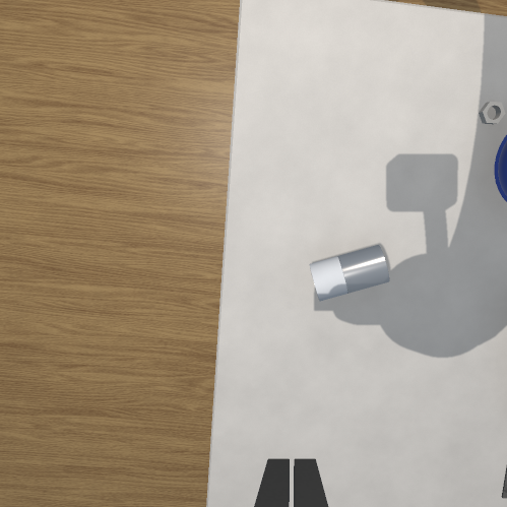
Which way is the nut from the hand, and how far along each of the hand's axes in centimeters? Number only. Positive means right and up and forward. (16.5, 13.1, 27.0)
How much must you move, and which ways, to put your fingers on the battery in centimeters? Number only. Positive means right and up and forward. (4.6, 0.5, 24.8)
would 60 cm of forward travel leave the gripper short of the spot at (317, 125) no
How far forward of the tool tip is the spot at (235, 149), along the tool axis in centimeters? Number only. 27.5
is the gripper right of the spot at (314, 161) no
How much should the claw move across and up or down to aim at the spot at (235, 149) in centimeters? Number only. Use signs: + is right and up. (-4.8, 10.3)
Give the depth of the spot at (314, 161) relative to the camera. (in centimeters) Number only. 36.3
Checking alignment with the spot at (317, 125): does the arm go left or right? right
